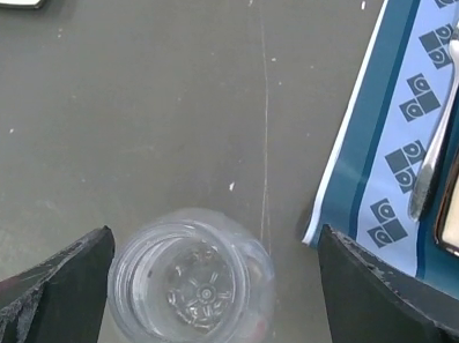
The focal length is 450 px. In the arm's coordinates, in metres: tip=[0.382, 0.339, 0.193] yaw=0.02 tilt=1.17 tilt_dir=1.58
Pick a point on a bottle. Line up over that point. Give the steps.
Bottle: pixel (193, 248)
Where the gripper would land: (214, 277)
Offset right in the image ~ -0.015 m
Offset up in the image ~ 0.019 m
Image right, in the arm's axes = (cos(yaw), sin(yaw)) = (cos(0.02), sin(0.02)) = (1.000, 0.020)
Image up, in the arm's axes = (-sin(yaw), cos(yaw)) = (-0.020, 1.000)
Move = offset right * image right + offset up * image up = -0.015 * (1.000, 0.020) + 0.019 * (-0.020, 1.000) = (-0.015, 0.019) m
New position = tip + move = (0.382, 0.339) + (-0.015, 0.019) = (0.367, 0.358) m
Length of the move = sqrt((-0.015)**2 + 0.019**2) = 0.024 m
Already lined up (within 0.02 m)? 0.024 >= 0.02, so no
